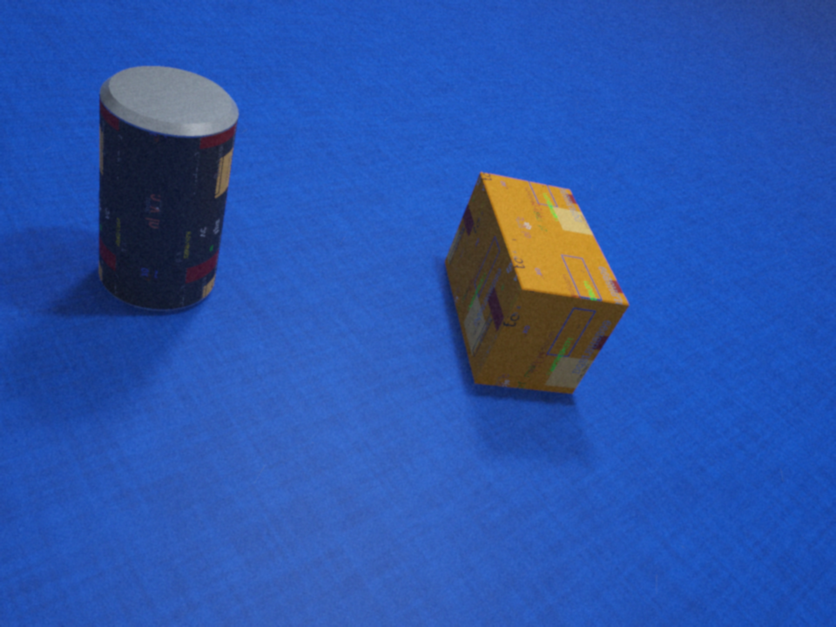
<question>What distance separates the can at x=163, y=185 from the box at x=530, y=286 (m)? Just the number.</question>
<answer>0.200</answer>
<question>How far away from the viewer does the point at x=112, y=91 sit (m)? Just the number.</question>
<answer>0.340</answer>
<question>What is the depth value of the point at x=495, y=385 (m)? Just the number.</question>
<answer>0.445</answer>
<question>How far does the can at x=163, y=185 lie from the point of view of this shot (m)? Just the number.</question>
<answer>0.351</answer>
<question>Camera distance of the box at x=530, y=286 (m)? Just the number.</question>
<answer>0.395</answer>
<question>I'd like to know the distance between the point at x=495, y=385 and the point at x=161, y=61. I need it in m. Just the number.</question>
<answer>0.433</answer>
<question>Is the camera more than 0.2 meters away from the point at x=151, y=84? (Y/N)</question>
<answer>Y</answer>
